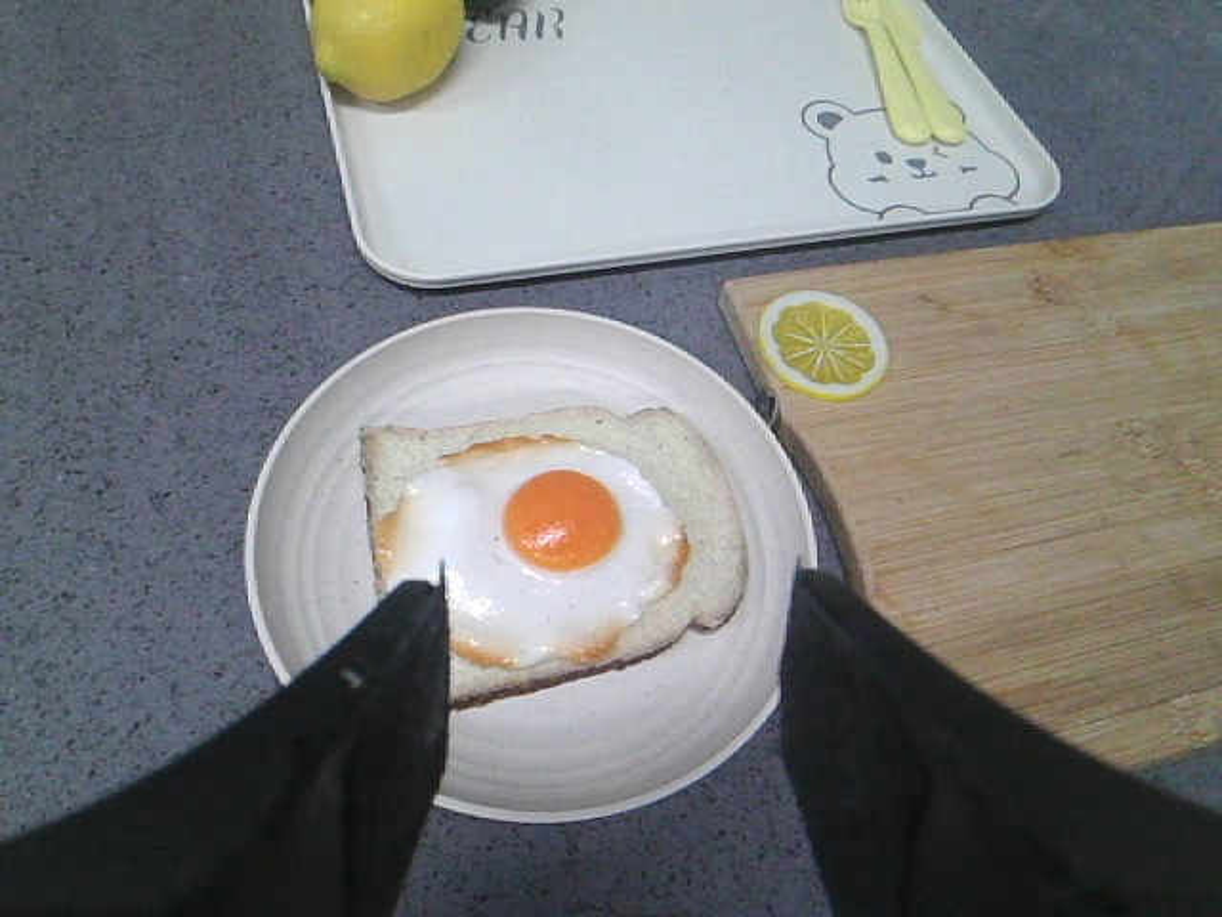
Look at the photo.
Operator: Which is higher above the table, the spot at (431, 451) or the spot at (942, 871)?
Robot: the spot at (942, 871)
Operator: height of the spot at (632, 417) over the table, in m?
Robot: roughly 0.019m
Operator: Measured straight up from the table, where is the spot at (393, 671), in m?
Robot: roughly 0.227m
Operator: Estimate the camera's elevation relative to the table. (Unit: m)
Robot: roughly 0.318m
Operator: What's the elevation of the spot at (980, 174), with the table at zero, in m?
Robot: roughly 0.000m
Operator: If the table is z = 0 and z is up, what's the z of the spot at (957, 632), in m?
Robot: roughly 0.015m
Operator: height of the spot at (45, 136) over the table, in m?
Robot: roughly 0.000m
